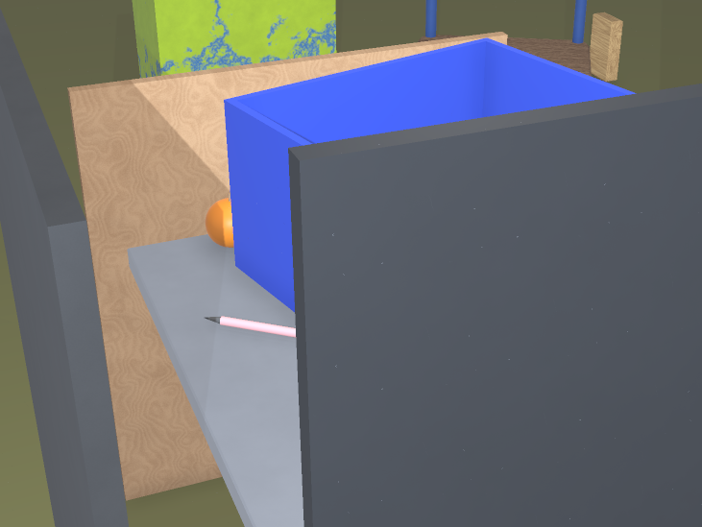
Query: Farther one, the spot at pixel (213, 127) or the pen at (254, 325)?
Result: spot at pixel (213, 127)
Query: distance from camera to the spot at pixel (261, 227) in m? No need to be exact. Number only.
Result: 1.3
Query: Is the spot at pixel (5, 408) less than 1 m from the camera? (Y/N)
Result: N.
